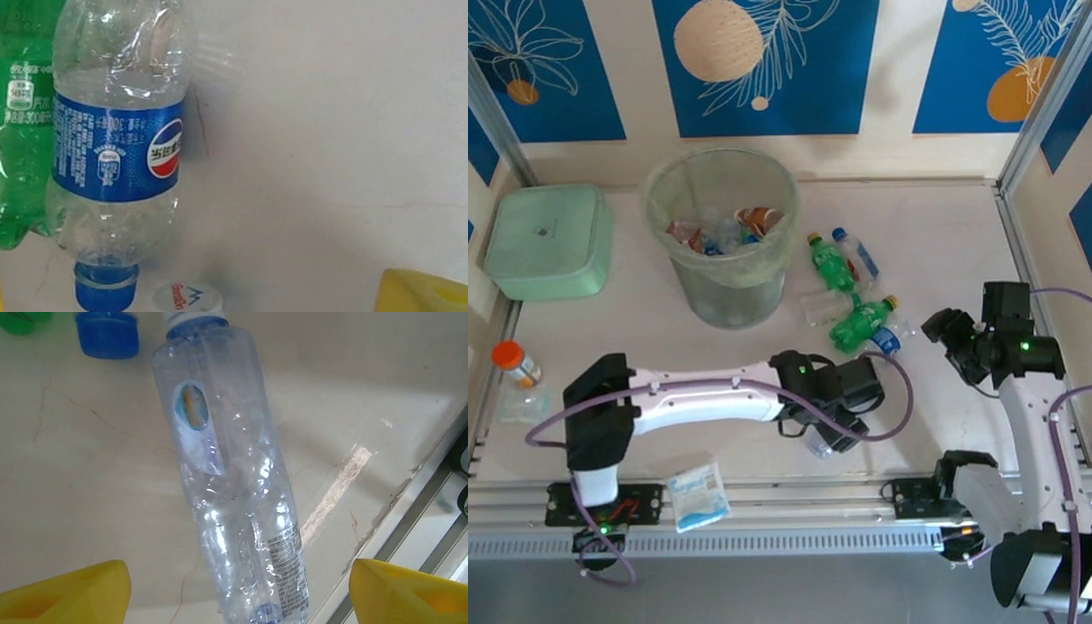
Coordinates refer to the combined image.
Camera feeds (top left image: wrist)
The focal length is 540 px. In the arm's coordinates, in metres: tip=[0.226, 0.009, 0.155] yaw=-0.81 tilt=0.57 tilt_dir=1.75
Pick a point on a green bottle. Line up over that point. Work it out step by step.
Green bottle: pixel (7, 116)
Where the gripper would land: (355, 134)
Error right in the picture ≈ -0.139 m
Error up in the picture ≈ 0.004 m
Picture right, in the arm's axes = (cos(yaw), sin(yaw)) = (cos(-0.81), sin(-0.81)) = (0.689, -0.724)
Picture up, in the arm's axes = (-sin(yaw), cos(yaw)) = (0.724, 0.689)
Move = error right × picture right + error up × picture up = -0.139 × (0.689, -0.724) + 0.004 × (0.724, 0.689) = (-0.093, 0.103) m
Target = tip + move = (0.226, 0.009) + (-0.093, 0.103) = (0.133, 0.112) m
Distance to move = √((-0.093)² + 0.103²) = 0.139 m
Lined up already (within 0.02 m)? 0.139 ≥ 0.02, so no
